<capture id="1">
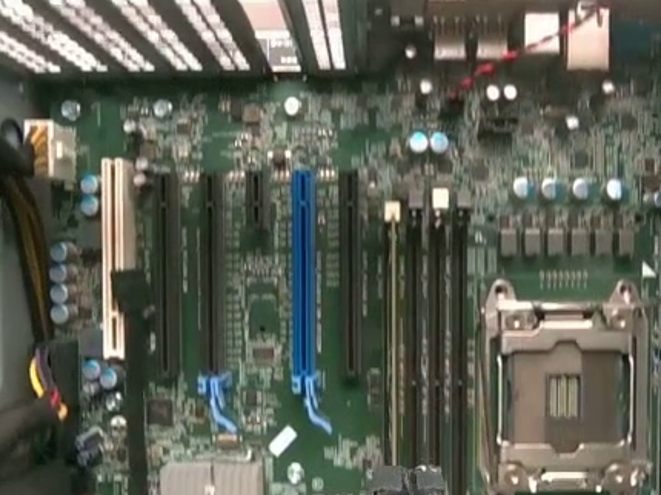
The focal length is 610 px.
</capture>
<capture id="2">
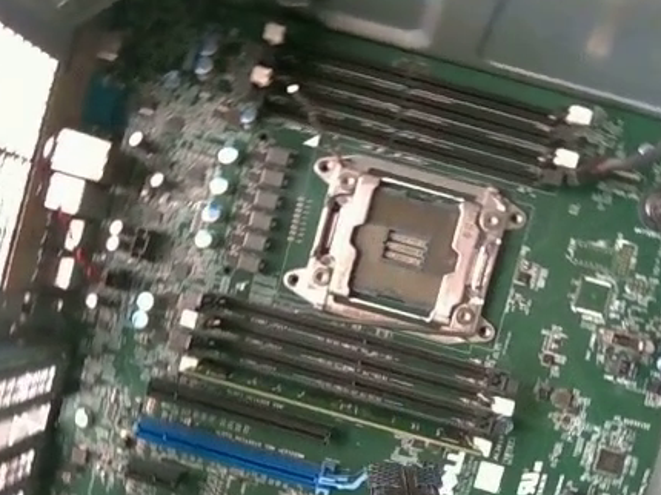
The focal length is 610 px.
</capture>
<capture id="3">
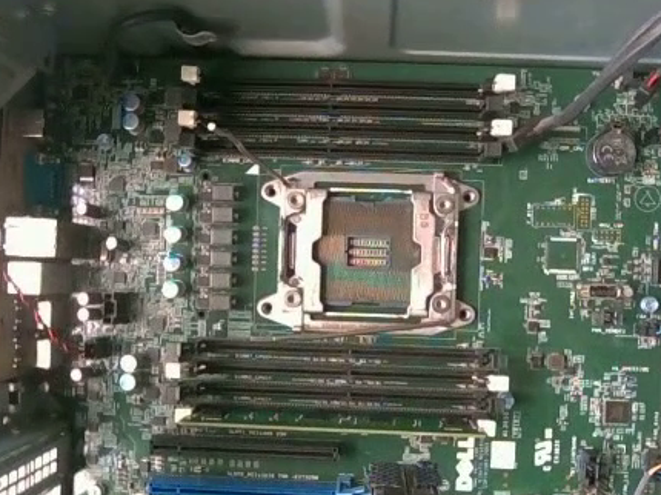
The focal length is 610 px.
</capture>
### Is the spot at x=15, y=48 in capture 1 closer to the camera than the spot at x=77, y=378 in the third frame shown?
yes

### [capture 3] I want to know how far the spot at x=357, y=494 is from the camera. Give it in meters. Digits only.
0.274

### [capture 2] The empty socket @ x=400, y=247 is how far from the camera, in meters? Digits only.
0.288

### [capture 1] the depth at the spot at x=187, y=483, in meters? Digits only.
0.266

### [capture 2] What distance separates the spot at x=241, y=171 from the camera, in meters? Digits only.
0.298

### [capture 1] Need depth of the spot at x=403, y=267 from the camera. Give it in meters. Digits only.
0.270

